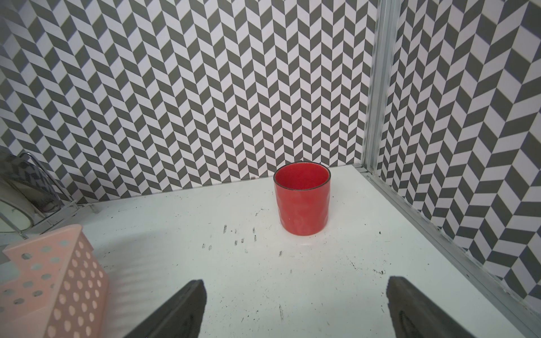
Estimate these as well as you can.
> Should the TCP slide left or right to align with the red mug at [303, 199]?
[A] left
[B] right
B
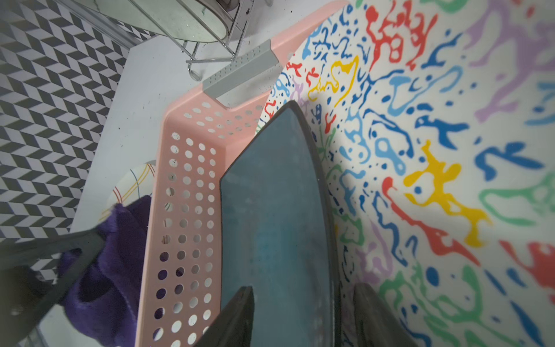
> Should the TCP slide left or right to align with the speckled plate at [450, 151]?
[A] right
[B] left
A
